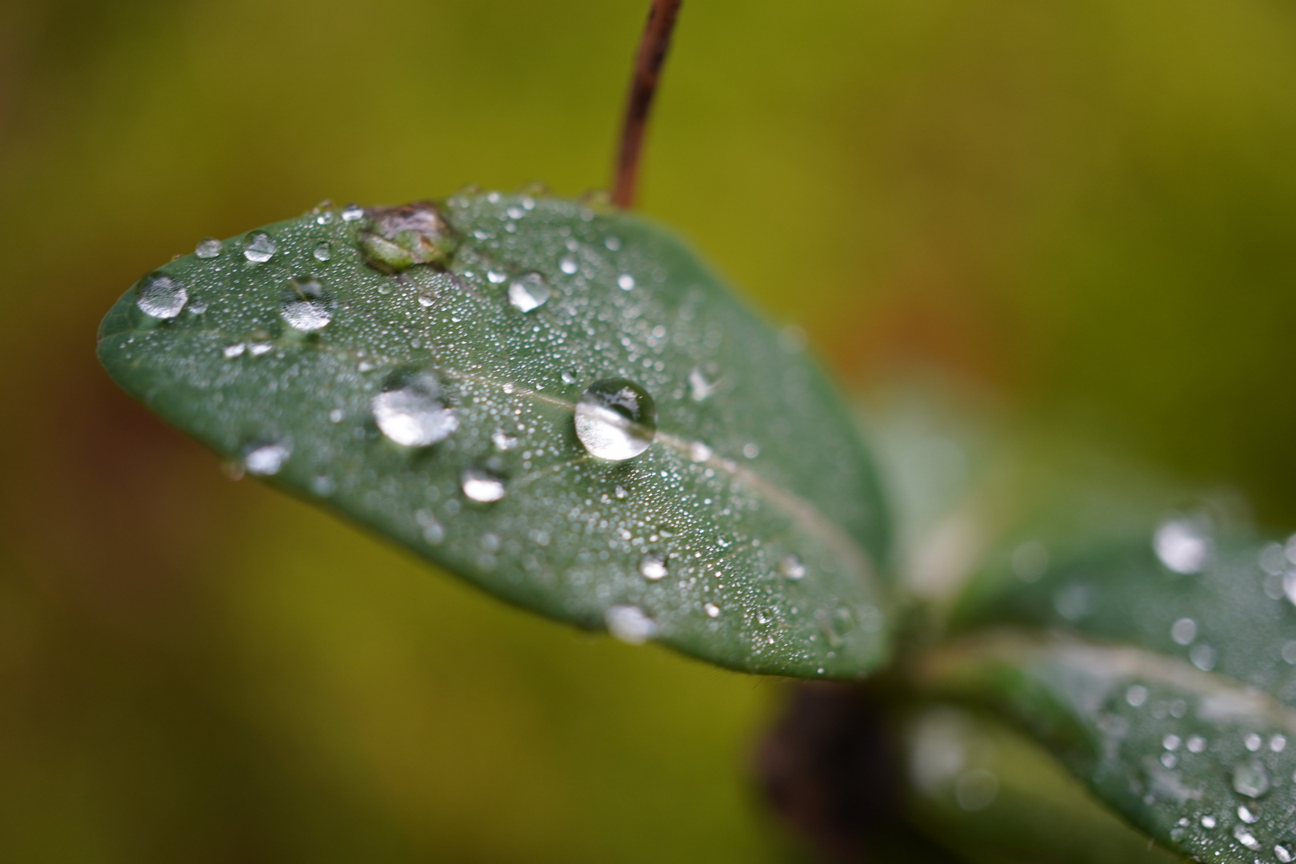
Could you check if the large water droplet at (414, 410) is closer to the camera than 4cm? Return a boolean.
True

How far is the reflective water bead at (616, 418) from me, looking through this camera, in centimetres?
About 2.8cm

How far away does the green leaf at (495, 433) sit from the point where this was shot, in centimetres?
About 2.5cm

Depth of point (558, 545) from the viewer, in centimetres?
About 2.4cm

Tell me the distance from the camera to point (607, 580). Give it in centimetres.
About 2.4cm

